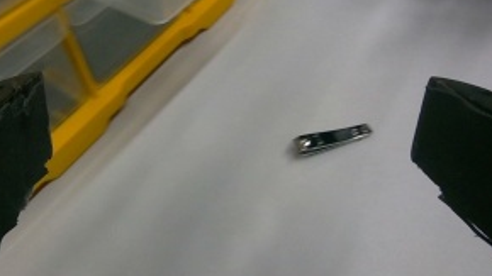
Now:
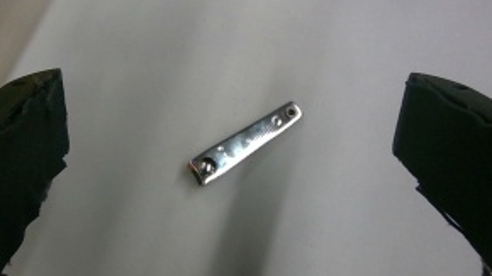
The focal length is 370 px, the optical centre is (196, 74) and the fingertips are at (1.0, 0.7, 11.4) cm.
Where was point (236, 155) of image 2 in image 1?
[326, 142]
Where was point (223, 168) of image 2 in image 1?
[316, 146]
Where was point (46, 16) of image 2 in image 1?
[214, 57]
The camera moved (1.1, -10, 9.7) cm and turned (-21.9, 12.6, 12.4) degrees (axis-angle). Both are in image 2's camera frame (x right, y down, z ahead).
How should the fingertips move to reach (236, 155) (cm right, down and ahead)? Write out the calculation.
In image 1: (326, 142)
Lens distortion: small
Without the rotation = (326, 142) rotated by (21.9, -12.6, -12.4) degrees = (237, -21)
Parallax in y = -21 - 155 = -176 px
Pixels from centre = -21 - 74 = -95 px
Depth = (focal length × move down - pixels from centre × move ahead) / parallax = (370 × (-10) - (-95) × 9.7) / (-176) = (-3700 - (-921.5)) / (-176) = -2778.5 / (-176) = 15.8 cm
Right of the camera = (x - centre x) × depth / focal length = (236 - 196) × 15.8 / 370 = 1.7 cm
Down from the camera = (y - centre y) × depth / focal length = (155 - 74) × 15.8 / 370 = 3.5 cm
Offset = (right, down, depth) - fingertips = (1.7, 3.5, 15.8) - (1.0, 0.7, 11.4) = (0.7, 2.8, 4.4) cm
Between the fingers? no
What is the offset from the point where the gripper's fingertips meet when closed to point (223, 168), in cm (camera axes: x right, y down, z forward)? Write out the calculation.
In image 1: (316, 146)
Lens distortion: small
Without the rotation = (316, 146) rotated by (21.9, -12.6, -12.4) degrees = (228, -15)
Parallax in y = -15 - 168 = -183 px
Pixels from centre = -15 - 74 = -89 px
Depth = (focal length × move down - pixels from centre × move ahead) / parallax = (370 × (-10) - (-89) × 9.7) / (-183) = (-3700 - (-863.3)) / (-183) = -2836.7 / (-183) = 15.5 cm
Right of the camera = (x - centre x) × depth / focal length = (223 - 196) × 15.5 / 370 = 1.1 cm
Down from the camera = (y - centre y) × depth / focal length = (168 - 74) × 15.5 / 370 = 3.9 cm
Offset = (right, down, depth) - fingertips = (1.1, 3.9, 15.5) - (1.0, 0.7, 11.4) = (0.1, 3.2, 4.1) cm
Between the fingers? no
